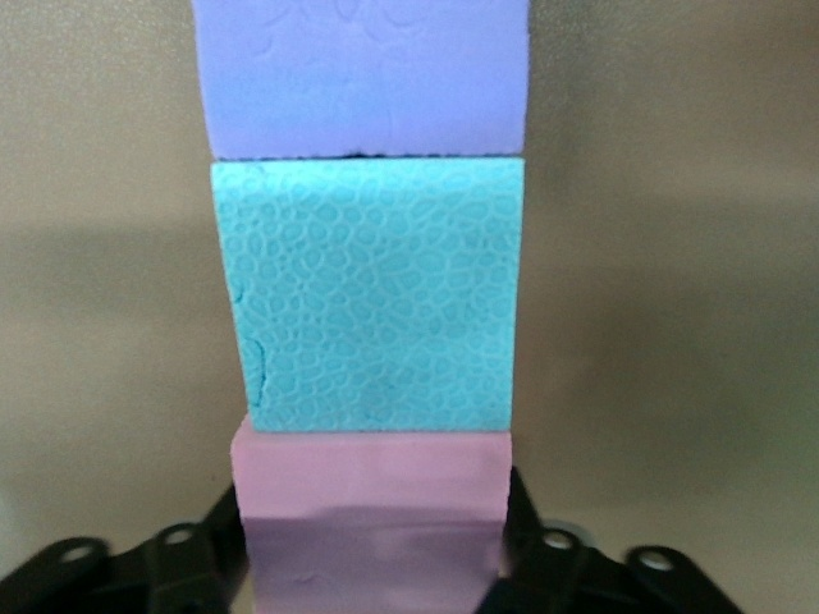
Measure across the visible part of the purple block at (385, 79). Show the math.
Actual size ~ 5.9 cm
Opposite edges: (200, 79), (526, 79)
Size in the image = 526 - 200 = 326 px
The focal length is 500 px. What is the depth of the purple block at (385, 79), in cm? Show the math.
Depth = focal length * actual size / size in the image = 500 * 5.9 / 326 = 9.0 cm
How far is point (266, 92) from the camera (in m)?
0.09
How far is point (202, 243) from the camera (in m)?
0.16
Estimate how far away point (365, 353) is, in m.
0.11
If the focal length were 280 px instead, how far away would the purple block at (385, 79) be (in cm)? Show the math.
Depth = focal length * actual size / size in the image = 280 * 5.9 / 326 = 5.1 cm
